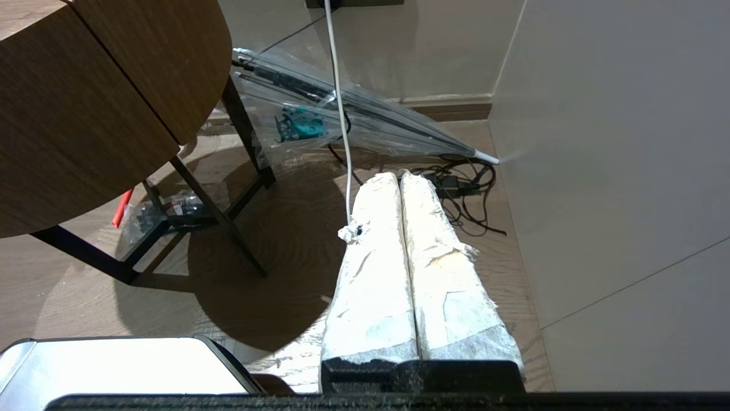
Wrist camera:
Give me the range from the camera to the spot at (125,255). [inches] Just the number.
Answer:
29.1
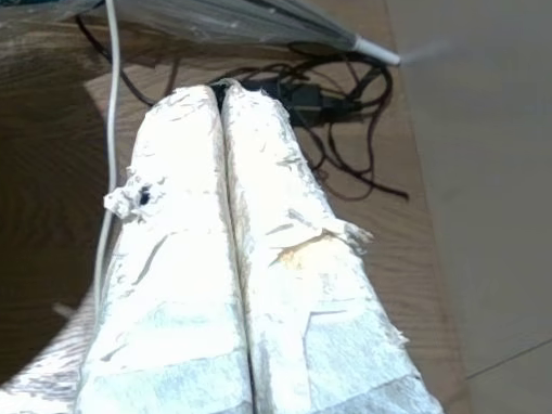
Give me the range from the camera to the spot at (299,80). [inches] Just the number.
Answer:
32.6
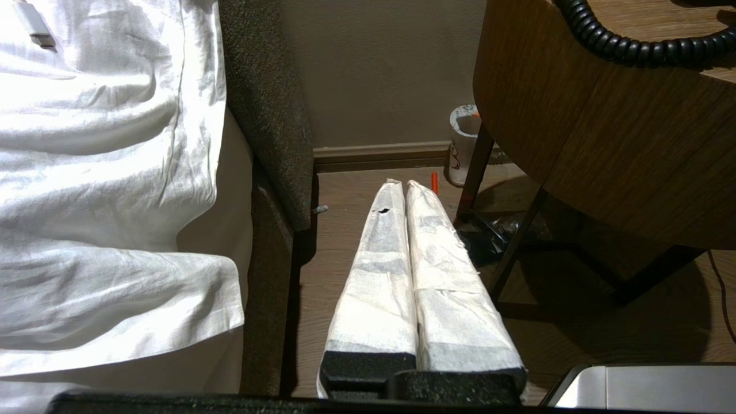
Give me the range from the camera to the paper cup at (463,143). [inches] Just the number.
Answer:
30.9
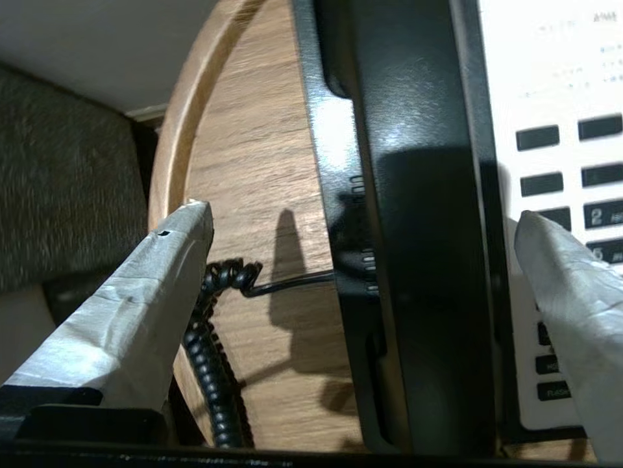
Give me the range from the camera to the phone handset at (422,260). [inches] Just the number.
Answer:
5.1
